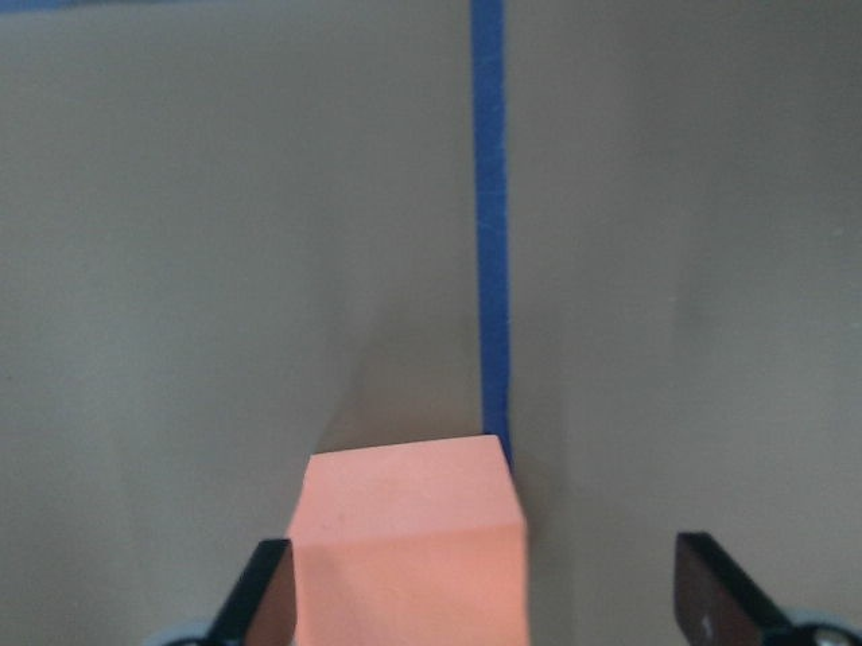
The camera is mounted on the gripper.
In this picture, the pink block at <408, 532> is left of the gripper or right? Left
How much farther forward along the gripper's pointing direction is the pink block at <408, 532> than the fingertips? Roughly 0.6 cm
